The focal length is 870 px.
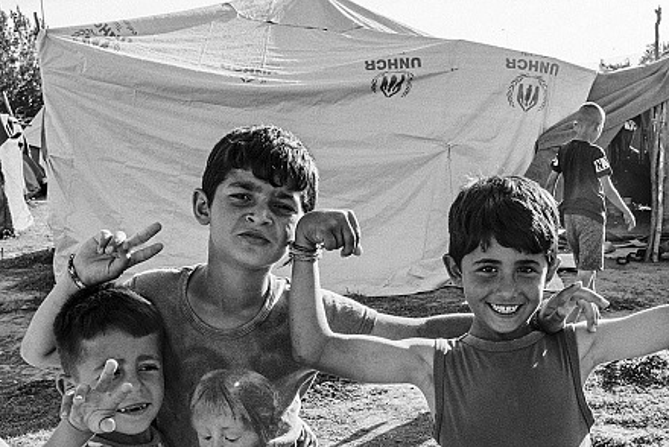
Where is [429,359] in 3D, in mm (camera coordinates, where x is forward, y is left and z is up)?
(1876, -208, -298)

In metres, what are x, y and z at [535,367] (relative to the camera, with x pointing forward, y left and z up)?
(1.81, -0.43, -0.30)

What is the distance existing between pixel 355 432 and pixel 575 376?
363 centimetres

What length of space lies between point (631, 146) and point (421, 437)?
9459mm

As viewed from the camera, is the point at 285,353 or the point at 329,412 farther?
the point at 329,412

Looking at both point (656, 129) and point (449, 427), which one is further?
point (656, 129)

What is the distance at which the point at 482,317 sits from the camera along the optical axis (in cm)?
188

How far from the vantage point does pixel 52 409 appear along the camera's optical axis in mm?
6026

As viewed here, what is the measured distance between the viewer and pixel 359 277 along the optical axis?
9437 mm

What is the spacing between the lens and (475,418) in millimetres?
1791

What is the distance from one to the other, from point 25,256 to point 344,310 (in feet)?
41.8

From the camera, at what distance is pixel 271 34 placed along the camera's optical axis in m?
10.2

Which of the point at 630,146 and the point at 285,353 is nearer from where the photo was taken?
the point at 285,353

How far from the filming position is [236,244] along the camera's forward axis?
1820 millimetres

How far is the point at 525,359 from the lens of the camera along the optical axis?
1809 millimetres

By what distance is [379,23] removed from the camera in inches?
421

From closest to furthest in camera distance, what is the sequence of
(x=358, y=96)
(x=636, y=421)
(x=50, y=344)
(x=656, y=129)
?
(x=50, y=344) < (x=636, y=421) < (x=358, y=96) < (x=656, y=129)

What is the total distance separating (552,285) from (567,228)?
44.4 inches

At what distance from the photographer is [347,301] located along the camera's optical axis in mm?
1921

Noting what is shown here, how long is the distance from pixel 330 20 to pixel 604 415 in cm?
654

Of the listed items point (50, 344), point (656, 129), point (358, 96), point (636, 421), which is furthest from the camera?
point (656, 129)

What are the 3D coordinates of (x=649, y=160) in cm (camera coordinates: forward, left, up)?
(1222, -441, 87)

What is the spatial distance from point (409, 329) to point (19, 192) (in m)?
16.5
